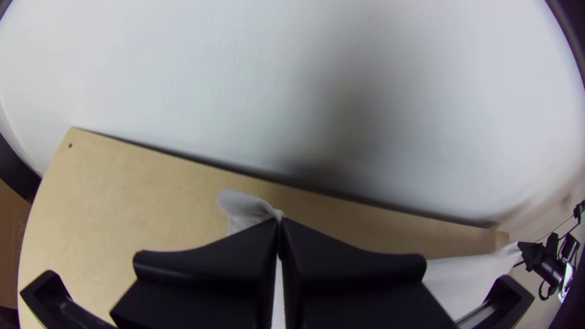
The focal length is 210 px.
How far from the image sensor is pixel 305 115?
0.159 metres

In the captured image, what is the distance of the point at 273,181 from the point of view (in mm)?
244

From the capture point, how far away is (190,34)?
0.335 feet

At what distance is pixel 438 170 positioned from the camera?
7.98 inches

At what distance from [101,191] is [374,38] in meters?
0.264

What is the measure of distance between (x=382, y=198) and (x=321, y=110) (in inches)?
7.29

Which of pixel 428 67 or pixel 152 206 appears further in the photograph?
pixel 152 206

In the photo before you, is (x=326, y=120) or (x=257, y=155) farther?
(x=257, y=155)

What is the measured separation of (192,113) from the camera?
16.2 cm

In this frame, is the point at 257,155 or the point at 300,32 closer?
the point at 300,32

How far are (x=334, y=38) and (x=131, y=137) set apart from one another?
0.224 meters

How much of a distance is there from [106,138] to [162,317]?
0.246 m

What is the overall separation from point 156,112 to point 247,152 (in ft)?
0.319

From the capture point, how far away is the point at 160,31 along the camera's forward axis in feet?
0.319

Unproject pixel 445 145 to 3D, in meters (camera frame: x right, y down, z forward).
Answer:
(0.169, -0.022, 0.164)

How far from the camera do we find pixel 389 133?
16.4 centimetres

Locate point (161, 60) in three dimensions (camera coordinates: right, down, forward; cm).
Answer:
(-8.3, -7.5, 11.7)

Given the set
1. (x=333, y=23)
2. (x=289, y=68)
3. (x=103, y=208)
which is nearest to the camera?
(x=333, y=23)

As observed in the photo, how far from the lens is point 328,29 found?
9.7 centimetres

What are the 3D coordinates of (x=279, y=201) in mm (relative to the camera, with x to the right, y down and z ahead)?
(0, 36, 213)

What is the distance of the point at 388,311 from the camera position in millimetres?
32

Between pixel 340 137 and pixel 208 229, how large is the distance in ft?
0.474

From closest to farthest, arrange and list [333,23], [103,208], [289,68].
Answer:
[333,23], [289,68], [103,208]
